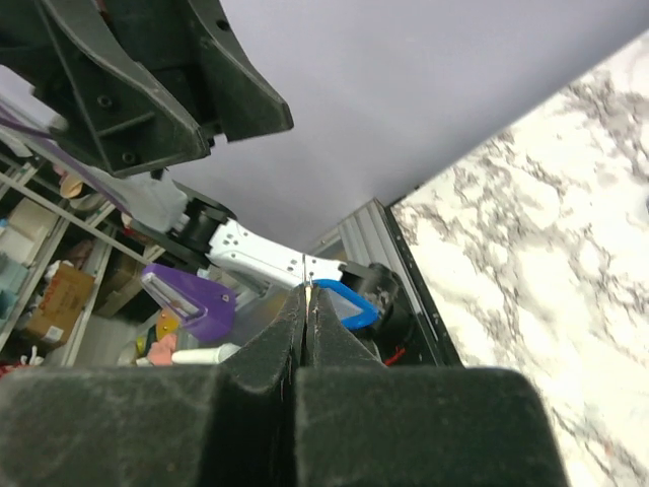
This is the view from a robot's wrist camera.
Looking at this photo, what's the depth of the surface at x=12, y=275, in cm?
188.6 cm

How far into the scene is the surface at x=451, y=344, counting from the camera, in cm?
52.5 cm

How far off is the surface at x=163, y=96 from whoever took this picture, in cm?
17.4 cm

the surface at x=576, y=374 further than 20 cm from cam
yes

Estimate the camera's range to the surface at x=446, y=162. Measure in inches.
29.4 in

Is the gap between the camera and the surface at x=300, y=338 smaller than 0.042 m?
no

